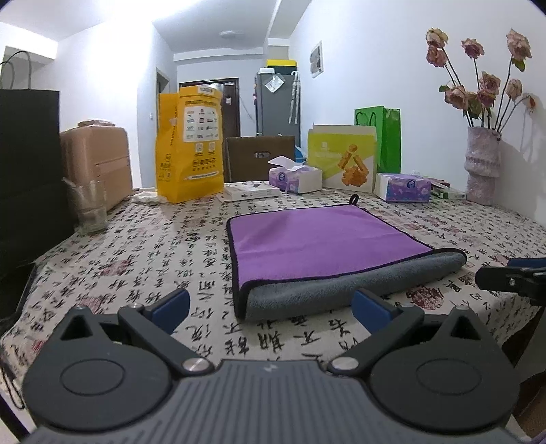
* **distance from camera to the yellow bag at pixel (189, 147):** 610 millimeters
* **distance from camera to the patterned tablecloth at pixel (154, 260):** 338 millimeters
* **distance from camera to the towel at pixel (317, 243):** 373 millimeters
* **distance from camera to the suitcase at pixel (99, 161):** 513 millimeters
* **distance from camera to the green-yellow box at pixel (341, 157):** 719 millimeters
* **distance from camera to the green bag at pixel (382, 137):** 712 millimeters
